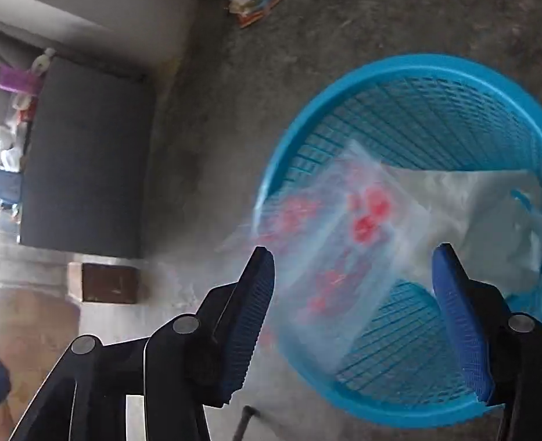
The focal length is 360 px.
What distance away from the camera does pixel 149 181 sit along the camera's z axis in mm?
1072

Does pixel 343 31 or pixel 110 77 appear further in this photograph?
pixel 110 77

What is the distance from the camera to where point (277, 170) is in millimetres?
323

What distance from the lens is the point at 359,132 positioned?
323 millimetres

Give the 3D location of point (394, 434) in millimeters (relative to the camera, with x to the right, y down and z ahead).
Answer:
(154, 315, 425)

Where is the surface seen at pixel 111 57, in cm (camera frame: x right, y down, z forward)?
(-57.5, -51.1, 104.0)

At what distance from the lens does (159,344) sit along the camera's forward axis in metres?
0.077

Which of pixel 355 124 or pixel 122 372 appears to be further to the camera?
pixel 355 124

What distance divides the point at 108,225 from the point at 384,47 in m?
0.910

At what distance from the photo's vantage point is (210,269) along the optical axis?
2.507 feet

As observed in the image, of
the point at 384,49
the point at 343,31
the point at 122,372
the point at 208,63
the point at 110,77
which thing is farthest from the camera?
the point at 110,77

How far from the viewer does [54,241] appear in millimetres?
900

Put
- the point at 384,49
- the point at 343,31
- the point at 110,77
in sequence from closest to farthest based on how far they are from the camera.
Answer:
the point at 384,49
the point at 343,31
the point at 110,77

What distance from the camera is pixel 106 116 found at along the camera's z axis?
1.010m

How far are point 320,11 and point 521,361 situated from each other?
2.235 feet

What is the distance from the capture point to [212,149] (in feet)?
2.634

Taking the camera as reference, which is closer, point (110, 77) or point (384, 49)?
point (384, 49)

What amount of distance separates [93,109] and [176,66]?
1.000ft

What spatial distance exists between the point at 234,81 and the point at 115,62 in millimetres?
577

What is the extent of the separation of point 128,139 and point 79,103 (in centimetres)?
20.3

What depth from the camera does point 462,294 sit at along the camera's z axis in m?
0.085

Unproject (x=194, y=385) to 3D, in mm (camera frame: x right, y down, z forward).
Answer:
(-18, 35, 70)

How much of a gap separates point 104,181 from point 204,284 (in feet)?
1.626
